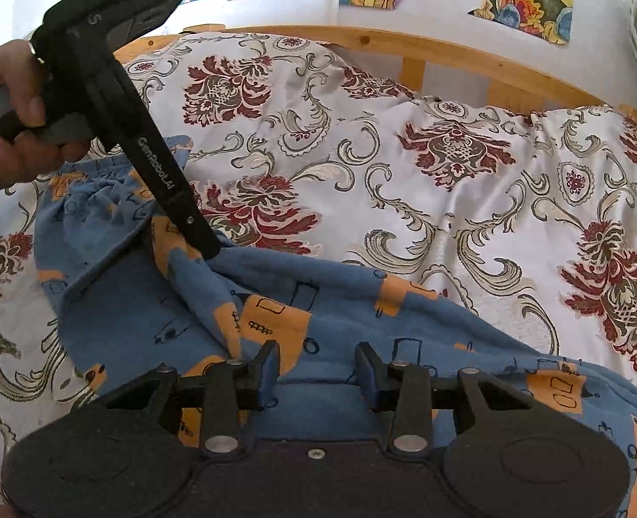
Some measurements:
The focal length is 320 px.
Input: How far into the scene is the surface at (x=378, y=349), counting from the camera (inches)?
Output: 6.7 in.
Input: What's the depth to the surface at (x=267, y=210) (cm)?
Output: 31.0 cm.
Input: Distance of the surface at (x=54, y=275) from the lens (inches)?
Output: 7.8 in.
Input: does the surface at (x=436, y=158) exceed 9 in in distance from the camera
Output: Yes.
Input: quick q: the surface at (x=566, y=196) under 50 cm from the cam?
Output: Yes.
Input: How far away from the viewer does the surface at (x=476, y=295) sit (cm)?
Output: 21.9 cm.
